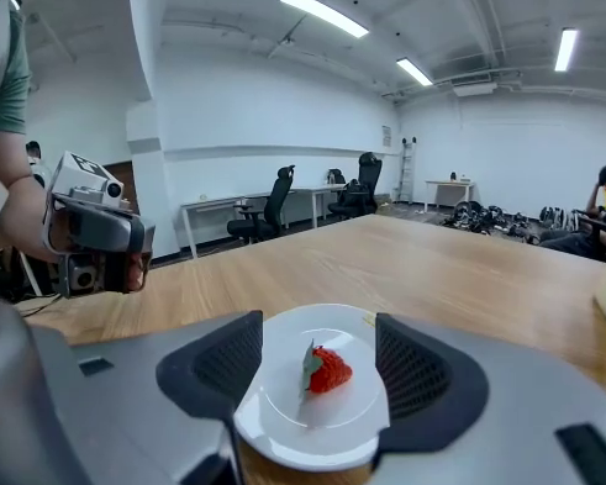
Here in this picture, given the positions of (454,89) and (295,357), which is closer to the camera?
(295,357)

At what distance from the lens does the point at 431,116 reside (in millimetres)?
3583

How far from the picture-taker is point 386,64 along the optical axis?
2.620m

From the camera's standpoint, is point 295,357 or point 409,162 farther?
point 409,162

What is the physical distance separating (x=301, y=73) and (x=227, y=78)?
140.2 cm

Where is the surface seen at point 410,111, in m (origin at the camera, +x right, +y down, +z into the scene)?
(2.992, -3.650, 3.982)

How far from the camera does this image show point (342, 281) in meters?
0.269

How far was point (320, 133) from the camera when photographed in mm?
3255

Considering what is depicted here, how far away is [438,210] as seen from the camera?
12.711ft

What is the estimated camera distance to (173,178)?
2.270 m

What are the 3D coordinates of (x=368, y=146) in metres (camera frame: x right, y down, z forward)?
(1.590, -2.351, 4.015)

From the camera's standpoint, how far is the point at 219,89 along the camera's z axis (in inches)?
83.93

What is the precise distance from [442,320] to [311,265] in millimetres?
214

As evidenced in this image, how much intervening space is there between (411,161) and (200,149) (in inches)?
202.33

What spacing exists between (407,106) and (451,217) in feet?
11.730

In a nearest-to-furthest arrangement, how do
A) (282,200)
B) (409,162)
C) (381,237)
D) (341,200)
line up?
(381,237), (282,200), (341,200), (409,162)

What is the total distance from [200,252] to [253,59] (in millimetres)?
3186

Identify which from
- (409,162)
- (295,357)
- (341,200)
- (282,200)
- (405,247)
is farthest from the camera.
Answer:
(409,162)

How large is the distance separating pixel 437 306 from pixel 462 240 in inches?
11.07

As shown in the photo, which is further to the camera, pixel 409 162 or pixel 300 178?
pixel 409 162

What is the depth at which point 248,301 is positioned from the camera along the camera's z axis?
24.4cm

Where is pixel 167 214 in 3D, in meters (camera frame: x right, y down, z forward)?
(-1.884, -0.359, 2.264)

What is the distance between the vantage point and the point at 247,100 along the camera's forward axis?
2.403 m
